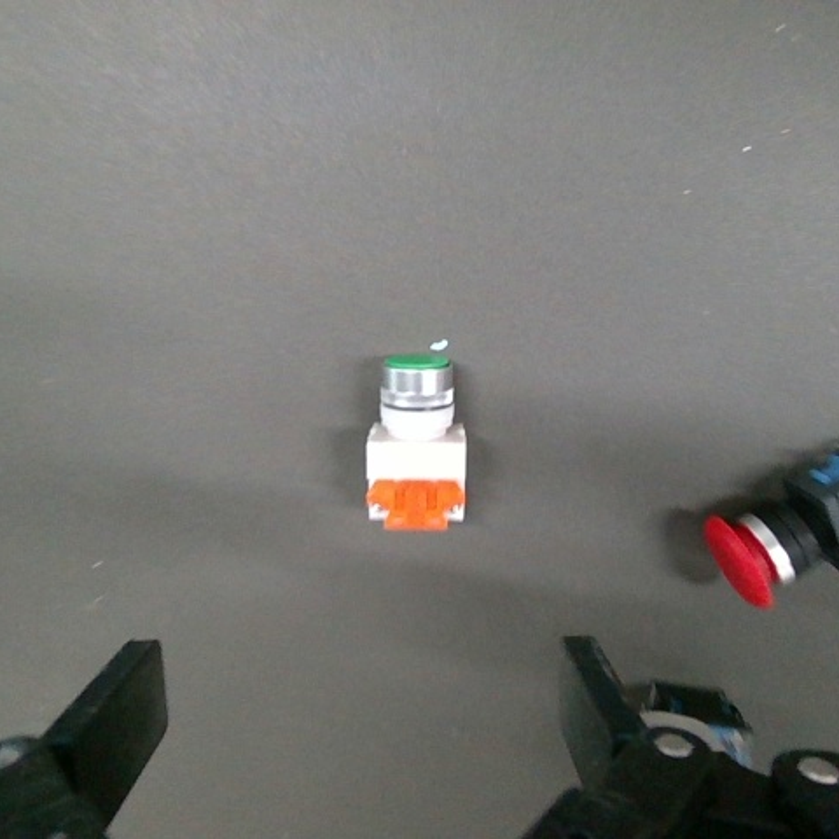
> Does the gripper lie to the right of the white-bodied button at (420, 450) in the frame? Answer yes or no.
no
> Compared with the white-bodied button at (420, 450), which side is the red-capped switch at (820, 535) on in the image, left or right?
right
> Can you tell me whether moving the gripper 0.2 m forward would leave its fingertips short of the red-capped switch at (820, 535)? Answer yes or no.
no
